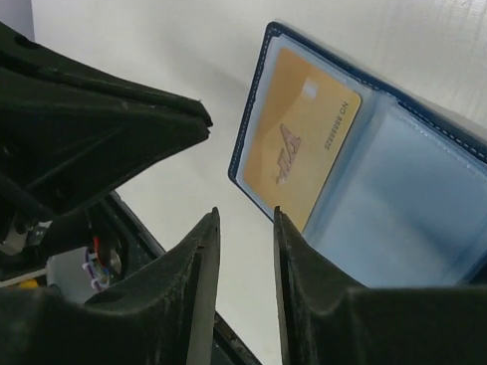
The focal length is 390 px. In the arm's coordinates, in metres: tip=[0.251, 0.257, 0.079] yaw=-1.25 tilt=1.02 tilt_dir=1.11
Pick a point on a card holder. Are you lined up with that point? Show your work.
Card holder: at (422, 205)
Where the gripper would land if lowered vertically: (338, 193)
Error right in the image ≈ 0.043 m
Error up in the image ≈ 0.005 m (measured parallel to the ground, though from here the point appears below the landing spot)
Image right, in the arm's axes = (cos(yaw), sin(yaw)) = (cos(-1.25), sin(-1.25)) = (0.315, -0.949)
Image up, in the arm's axes = (-sin(yaw), cos(yaw)) = (0.949, 0.315)
Move = error right * image right + error up * image up = 0.043 * (0.315, -0.949) + 0.005 * (0.949, 0.315) = (0.018, -0.039) m
Goal = tip + move = (0.251, 0.257) + (0.018, -0.039) = (0.269, 0.218) m
Length of the move = sqrt(0.018^2 + (-0.039)^2) = 0.043 m
Lined up (within 0.02 m)? 0.043 >= 0.02, so no
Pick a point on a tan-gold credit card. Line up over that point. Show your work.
Tan-gold credit card: at (310, 108)
Where the gripper would land if lowered vertically: (338, 193)
Error right in the image ≈ -0.017 m
Error up in the image ≈ 0.040 m
Image right, in the arm's axes = (cos(yaw), sin(yaw)) = (cos(-1.25), sin(-1.25)) = (0.315, -0.949)
Image up, in the arm's axes = (-sin(yaw), cos(yaw)) = (0.949, 0.315)
Move = error right * image right + error up * image up = -0.017 * (0.315, -0.949) + 0.040 * (0.949, 0.315) = (0.033, 0.029) m
Goal = tip + move = (0.251, 0.257) + (0.033, 0.029) = (0.284, 0.286) m
Length of the move = sqrt(0.033^2 + 0.029^2) = 0.044 m
Lined up to begin with (within 0.02 m)? 0.044 >= 0.02, so no
